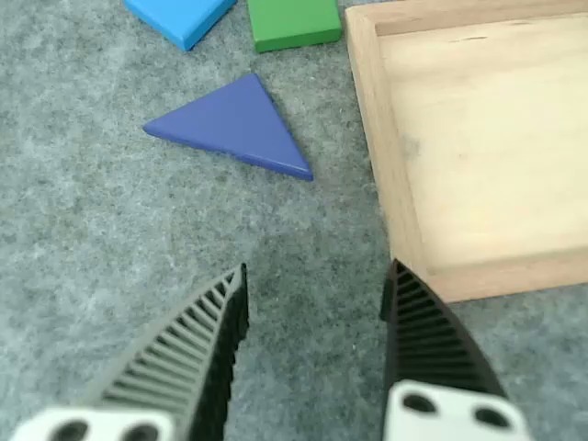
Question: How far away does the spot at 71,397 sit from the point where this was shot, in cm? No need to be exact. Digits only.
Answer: 11

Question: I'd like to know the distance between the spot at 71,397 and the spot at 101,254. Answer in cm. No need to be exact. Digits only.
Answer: 4

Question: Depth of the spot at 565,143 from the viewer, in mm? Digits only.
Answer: 132

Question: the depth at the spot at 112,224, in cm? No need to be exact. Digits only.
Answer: 12

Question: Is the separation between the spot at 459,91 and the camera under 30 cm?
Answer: Yes

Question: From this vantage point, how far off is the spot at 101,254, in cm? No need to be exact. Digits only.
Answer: 12

